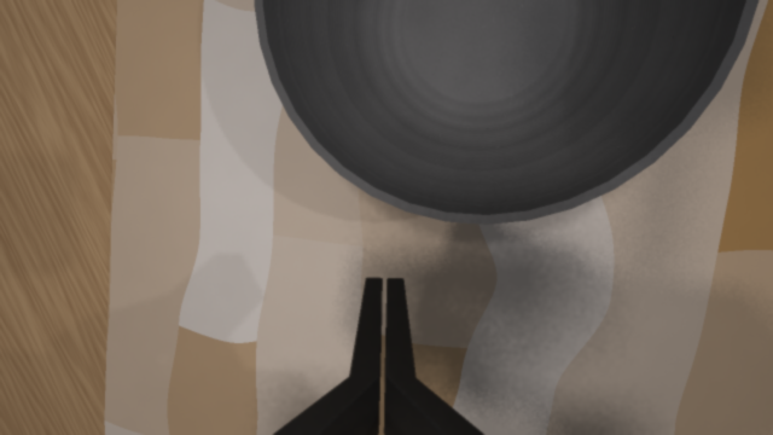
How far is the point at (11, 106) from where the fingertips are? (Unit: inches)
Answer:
9.3 in
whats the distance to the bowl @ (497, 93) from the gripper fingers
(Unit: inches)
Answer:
4.1 in
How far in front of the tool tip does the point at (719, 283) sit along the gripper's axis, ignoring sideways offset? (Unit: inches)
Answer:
1.7 in
